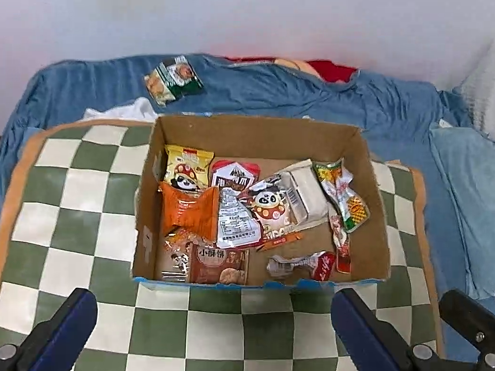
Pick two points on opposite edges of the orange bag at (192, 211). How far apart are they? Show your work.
Actual size ≈ 8.3 cm
Opposite edges: (163, 208), (217, 214)
Apparent size = √((217 − 163)² + (214 − 208)²) = 54 px
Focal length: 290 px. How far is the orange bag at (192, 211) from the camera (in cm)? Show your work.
Distance = focal length × actual size / apparent size = 290 × 8.3 / 54 = 44.6 cm
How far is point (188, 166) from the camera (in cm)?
47.1
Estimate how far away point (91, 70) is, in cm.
98.6
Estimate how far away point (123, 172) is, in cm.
48.9
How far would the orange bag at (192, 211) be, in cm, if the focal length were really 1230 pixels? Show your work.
Distance = focal length × actual size / apparent size = 1230 × 8.3 / 54 = 189.1 cm
